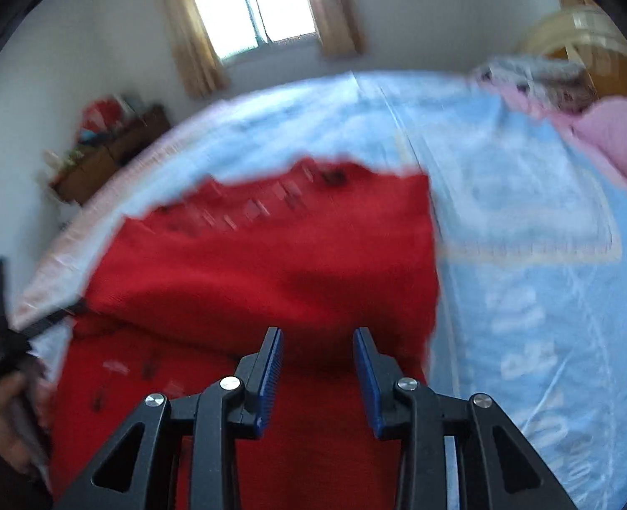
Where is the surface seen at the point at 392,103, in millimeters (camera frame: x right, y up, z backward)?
(168, 329, -464)

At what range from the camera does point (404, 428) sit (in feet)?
0.201

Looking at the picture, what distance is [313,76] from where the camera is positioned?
61.67 inches

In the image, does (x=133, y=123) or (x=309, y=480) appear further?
(x=133, y=123)

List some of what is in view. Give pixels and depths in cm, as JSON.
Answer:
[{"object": "sweater", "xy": [271, 264], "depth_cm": 18.1}]

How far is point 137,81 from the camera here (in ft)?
5.126

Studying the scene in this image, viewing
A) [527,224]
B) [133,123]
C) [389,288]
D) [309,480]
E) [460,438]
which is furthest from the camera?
[133,123]

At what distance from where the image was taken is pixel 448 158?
253 mm

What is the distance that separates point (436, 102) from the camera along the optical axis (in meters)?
0.436

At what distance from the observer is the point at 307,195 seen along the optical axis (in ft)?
0.768

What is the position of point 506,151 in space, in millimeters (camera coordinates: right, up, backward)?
(255, 142, -248)

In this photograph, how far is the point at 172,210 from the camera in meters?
0.303

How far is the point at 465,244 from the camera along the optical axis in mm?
176

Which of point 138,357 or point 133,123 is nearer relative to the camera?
point 138,357

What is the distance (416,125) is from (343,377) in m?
0.372

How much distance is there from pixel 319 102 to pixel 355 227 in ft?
1.793

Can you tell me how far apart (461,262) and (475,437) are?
0.458 ft

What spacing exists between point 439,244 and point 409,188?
0.184 ft
